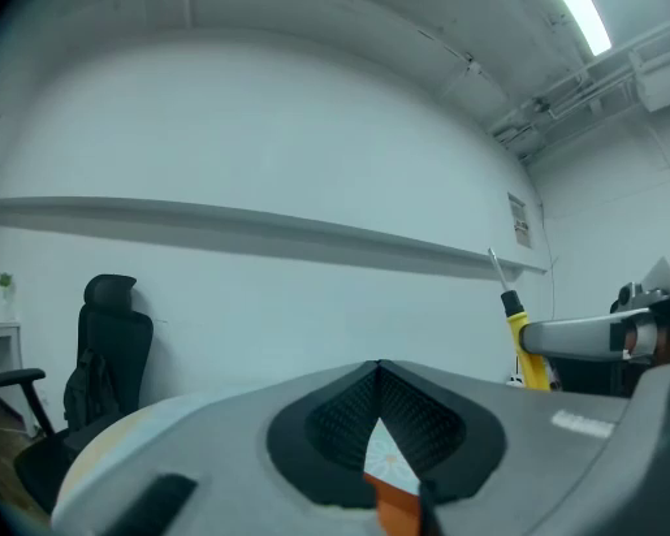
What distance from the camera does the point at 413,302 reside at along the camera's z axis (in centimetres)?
111.2

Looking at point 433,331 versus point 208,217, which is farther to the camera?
point 433,331

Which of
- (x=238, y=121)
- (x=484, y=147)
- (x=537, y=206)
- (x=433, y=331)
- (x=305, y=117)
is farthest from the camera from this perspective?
(x=537, y=206)

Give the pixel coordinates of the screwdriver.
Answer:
[517, 324]

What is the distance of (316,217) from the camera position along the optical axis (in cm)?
87.5

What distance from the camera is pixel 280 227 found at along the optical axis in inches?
38.66

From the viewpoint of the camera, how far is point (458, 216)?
113.3 cm

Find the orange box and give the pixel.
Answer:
[398,518]

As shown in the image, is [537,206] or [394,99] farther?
[537,206]

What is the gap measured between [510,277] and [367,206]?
1.630 m

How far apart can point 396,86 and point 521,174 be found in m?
1.899

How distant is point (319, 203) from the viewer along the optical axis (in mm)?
889

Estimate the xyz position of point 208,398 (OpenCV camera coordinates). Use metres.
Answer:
(-0.477, 0.469, 0.598)

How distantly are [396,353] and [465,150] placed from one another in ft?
5.638

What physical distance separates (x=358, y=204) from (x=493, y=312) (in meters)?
1.450

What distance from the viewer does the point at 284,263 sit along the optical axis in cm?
96.1

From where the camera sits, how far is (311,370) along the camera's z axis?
0.901 meters

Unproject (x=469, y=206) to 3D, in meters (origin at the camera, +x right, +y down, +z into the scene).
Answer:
(0.960, -0.460, 1.186)

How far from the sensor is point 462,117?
1.412 metres
